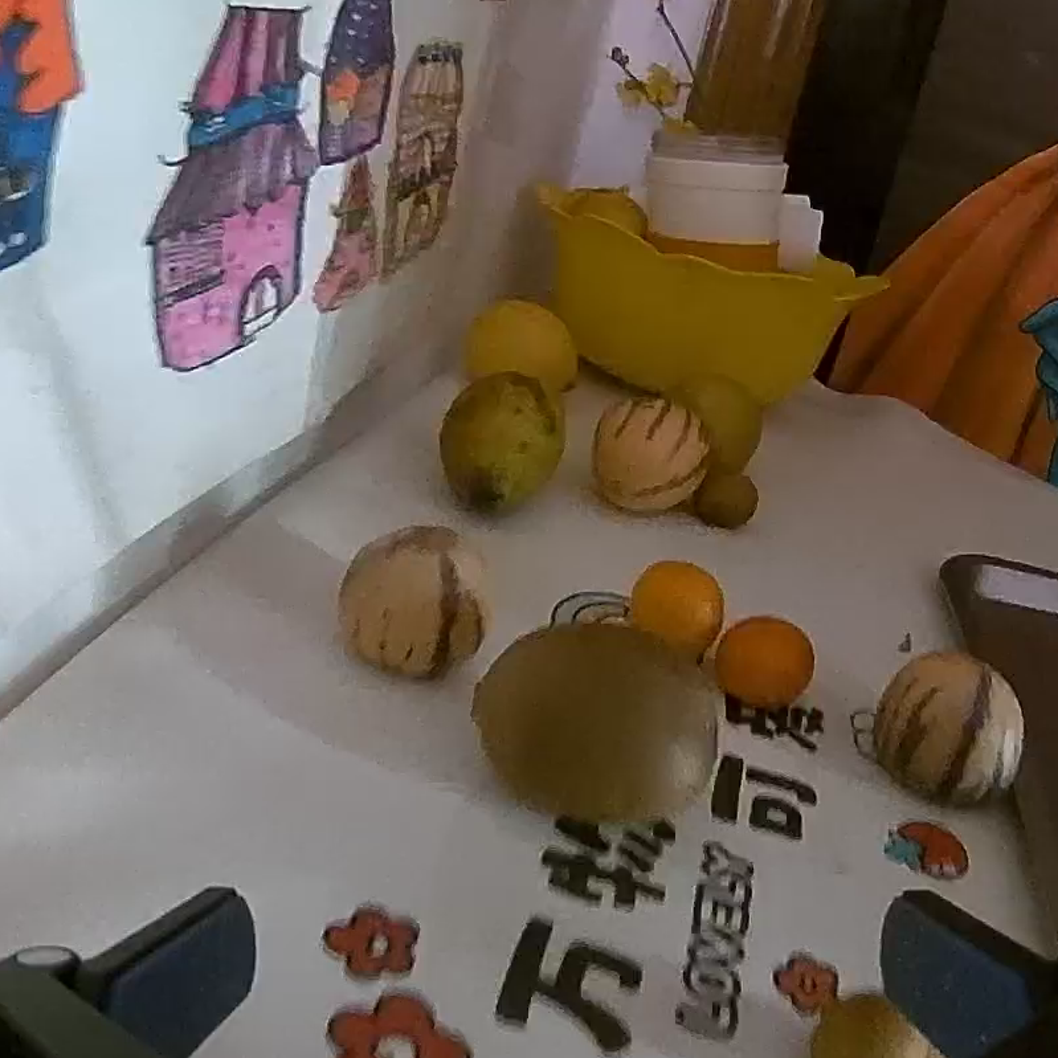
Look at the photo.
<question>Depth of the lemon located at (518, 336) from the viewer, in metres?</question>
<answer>0.483 m</answer>
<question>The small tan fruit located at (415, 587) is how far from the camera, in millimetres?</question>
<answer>282 mm</answer>
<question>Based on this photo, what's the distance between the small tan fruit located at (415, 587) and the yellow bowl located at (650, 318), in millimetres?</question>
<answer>297 mm</answer>
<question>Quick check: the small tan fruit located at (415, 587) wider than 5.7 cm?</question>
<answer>no</answer>
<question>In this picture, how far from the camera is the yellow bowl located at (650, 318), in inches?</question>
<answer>20.2 in</answer>
